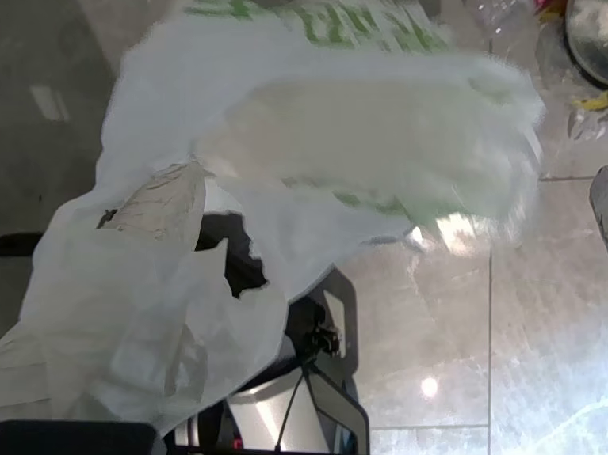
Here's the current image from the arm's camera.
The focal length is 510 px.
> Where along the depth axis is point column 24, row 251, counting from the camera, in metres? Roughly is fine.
I'd say 0.56 m.
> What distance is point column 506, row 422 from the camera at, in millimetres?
802 mm or so.
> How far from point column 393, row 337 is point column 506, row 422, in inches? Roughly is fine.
Somewhere around 9 in.
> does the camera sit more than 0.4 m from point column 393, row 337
yes
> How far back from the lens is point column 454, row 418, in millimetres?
It's 814 mm away.
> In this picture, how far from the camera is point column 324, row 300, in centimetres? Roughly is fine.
Close to 79 cm.
